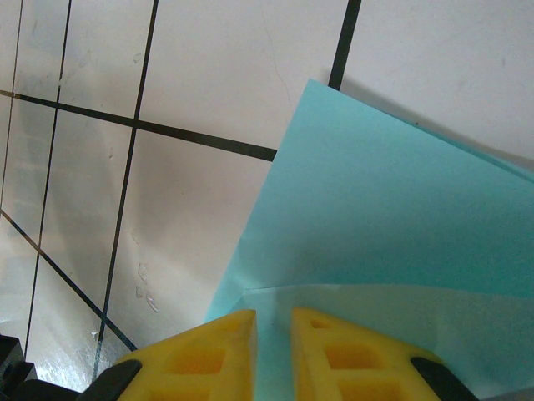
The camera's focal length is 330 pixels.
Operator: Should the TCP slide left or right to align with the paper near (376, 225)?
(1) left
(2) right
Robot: 2
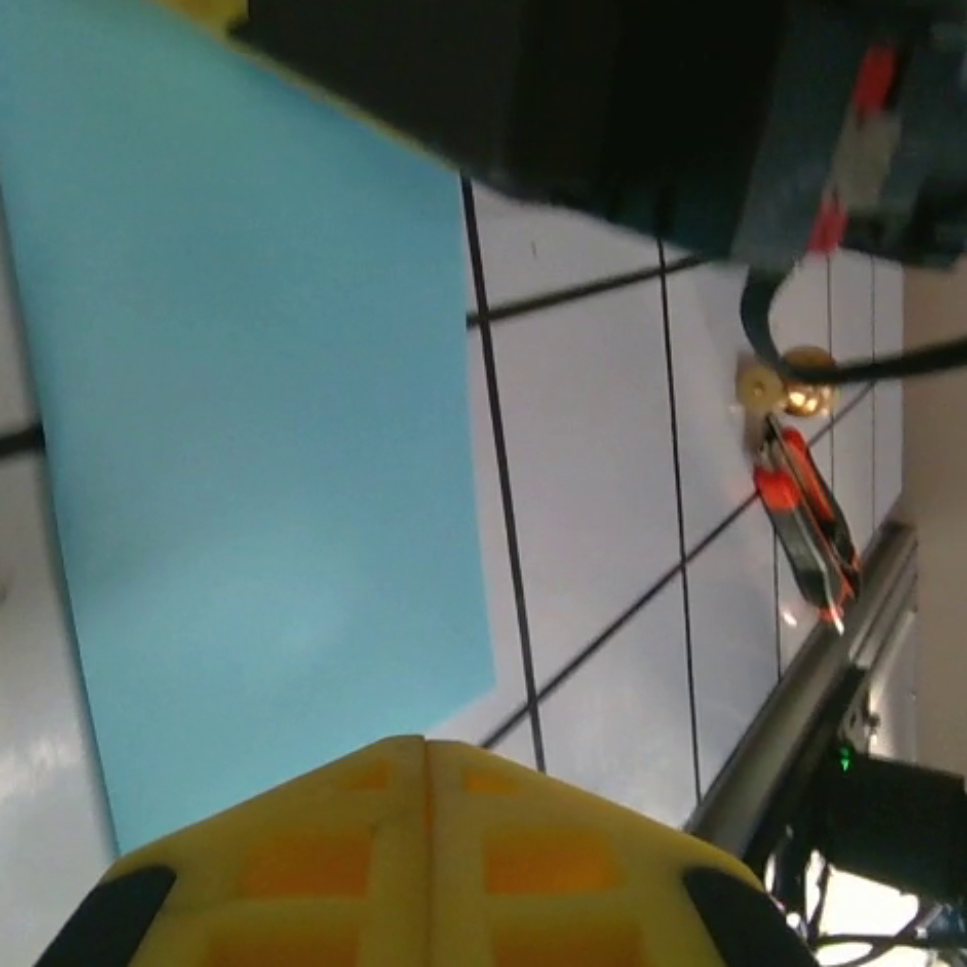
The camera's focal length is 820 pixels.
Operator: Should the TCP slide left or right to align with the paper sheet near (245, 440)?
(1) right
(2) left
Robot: 2
